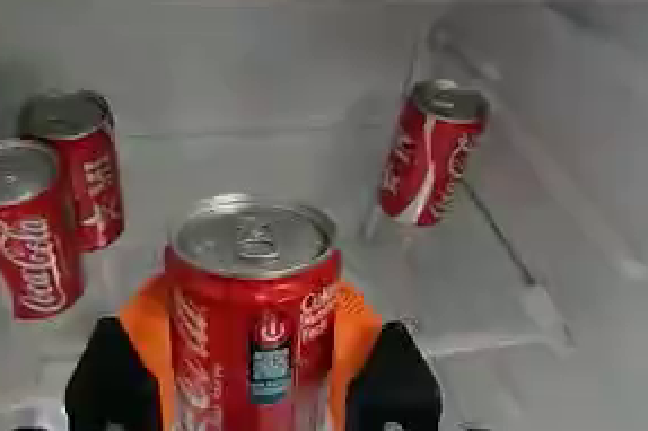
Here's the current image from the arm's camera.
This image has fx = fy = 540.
Question: The red soda can @ (445,118) width? Answer in a sentence.
Answer: In reality, the red soda can @ (445,118) is 5.6 centimetres wide.

Question: Camera-to-red soda can @ (445,118) range? Answer in a sentence.
Answer: From the viewpoint of this photo, the red soda can @ (445,118) is 38.5 centimetres away.

Question: What length does the red soda can @ (445,118) have? Answer in a sentence.
Answer: The length of the red soda can @ (445,118) is about 11.3 centimetres.

